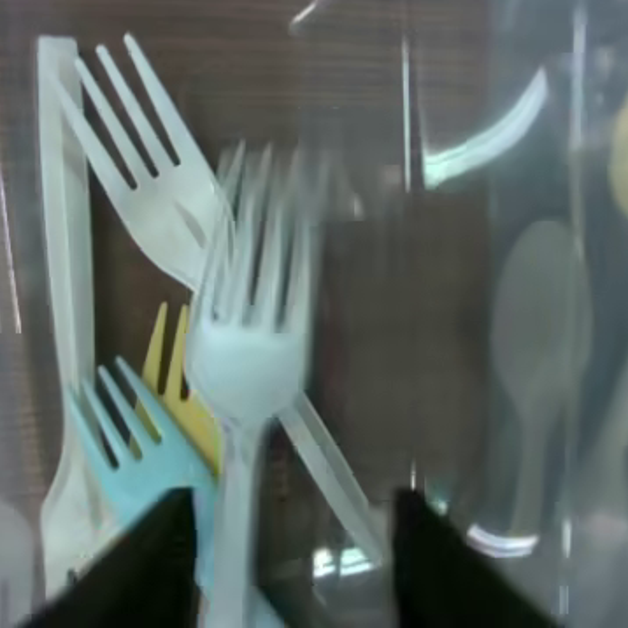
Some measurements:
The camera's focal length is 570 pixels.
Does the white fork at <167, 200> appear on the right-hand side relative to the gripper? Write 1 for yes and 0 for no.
0

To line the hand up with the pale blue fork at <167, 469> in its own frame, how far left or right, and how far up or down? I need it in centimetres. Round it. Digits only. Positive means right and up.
[-3, -3]

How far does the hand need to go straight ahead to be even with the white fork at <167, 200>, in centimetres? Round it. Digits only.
8

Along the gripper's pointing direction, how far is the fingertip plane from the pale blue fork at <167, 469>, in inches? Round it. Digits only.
2

